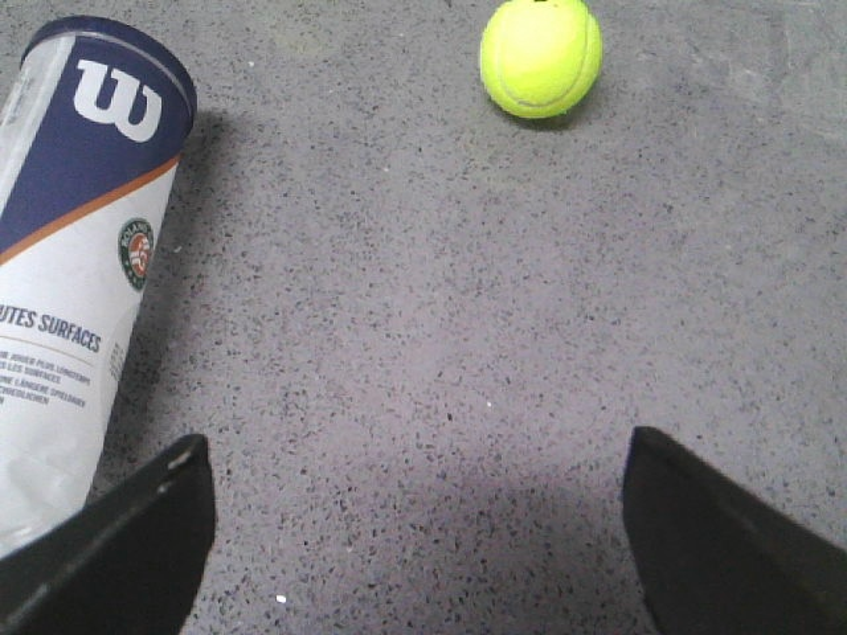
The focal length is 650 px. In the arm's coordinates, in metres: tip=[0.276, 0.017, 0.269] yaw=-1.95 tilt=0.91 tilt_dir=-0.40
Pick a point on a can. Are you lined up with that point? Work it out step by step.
Can: pixel (101, 105)
Where the gripper would land if lowered straight down: (428, 603)
Offset right in the picture ~ -0.131 m
Offset up in the picture ~ 0.180 m
Picture right, in the arm's axes = (cos(yaw), sin(yaw)) = (cos(-1.95), sin(-1.95)) = (-0.370, -0.929)
Picture up, in the arm's axes = (-sin(yaw), cos(yaw)) = (0.929, -0.370)
Move = offset right * picture right + offset up * picture up = -0.131 * (-0.370, -0.929) + 0.180 * (0.929, -0.370) = (0.216, 0.055) m
New position = tip + move = (0.276, 0.017) + (0.216, 0.055) = (0.492, 0.072) m
Length of the move = sqrt(0.216**2 + 0.055**2) = 0.223 m
Lined up (within 0.02 m)? 0.223 >= 0.02, so no
